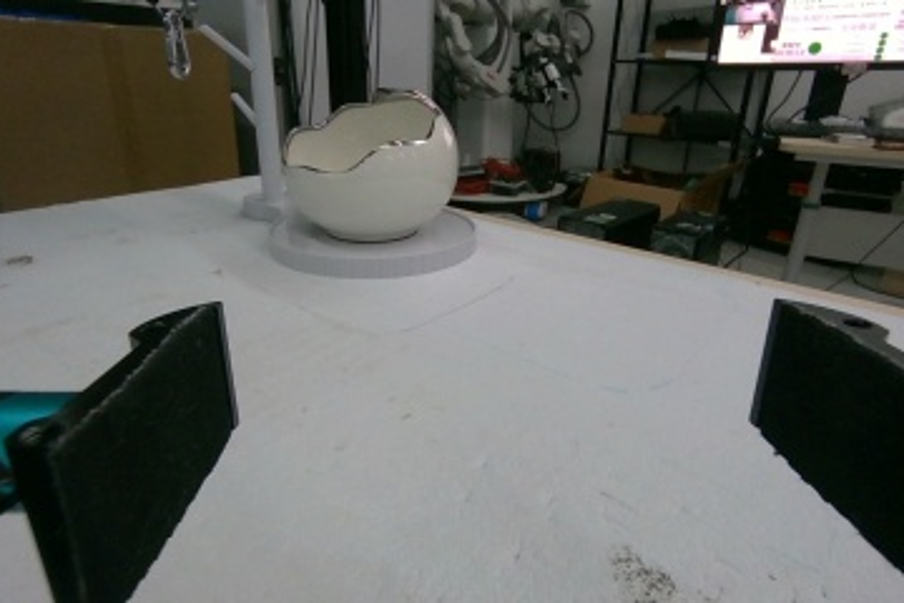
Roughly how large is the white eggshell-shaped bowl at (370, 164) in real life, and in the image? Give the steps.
Physical span: about 12.4 cm
Opposite edges: (295, 203), (453, 139)
Apparent span = sqrt((453 - 295)^2 + (203 - 139)^2) = 170 px
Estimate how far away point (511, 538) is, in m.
0.173
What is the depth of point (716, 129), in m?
2.654
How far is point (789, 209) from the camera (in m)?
2.347
